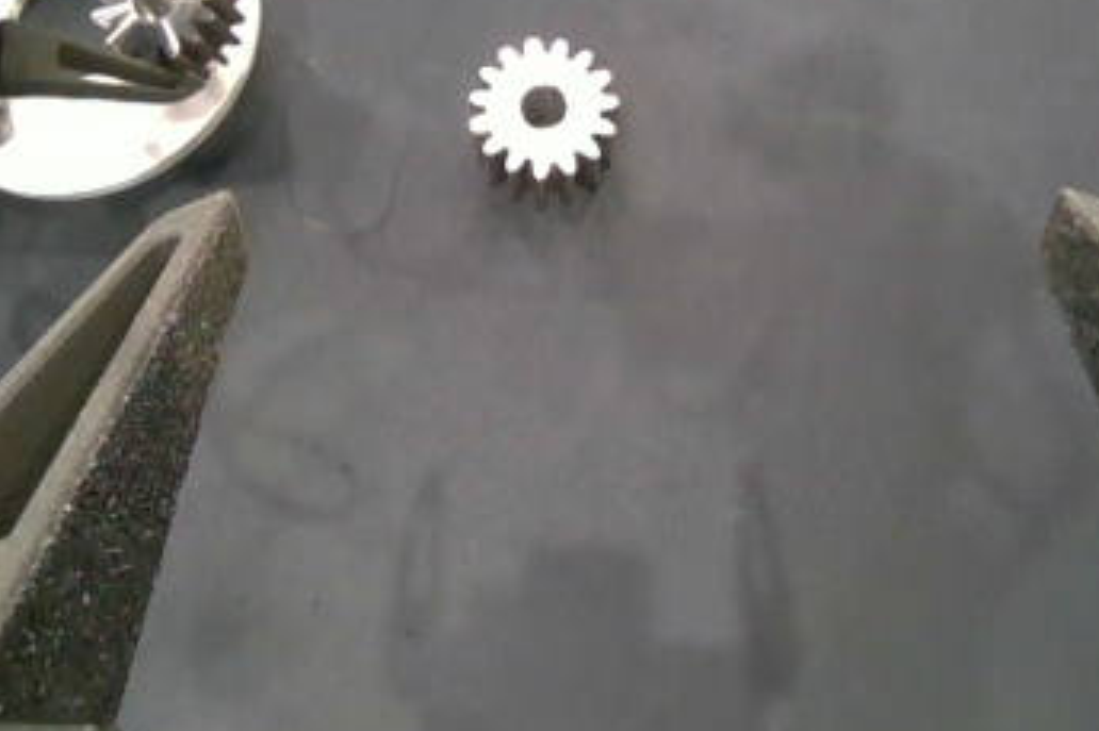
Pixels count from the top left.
the white disc at column 91, row 145 depth: 37 cm.
the small gear at column 544, row 129 → the white disc at column 91, row 145 length: 17 cm.
depth at the small gear at column 544, row 129: 34 cm.
the small gear at column 544, row 129 aperture needed: 5 cm.
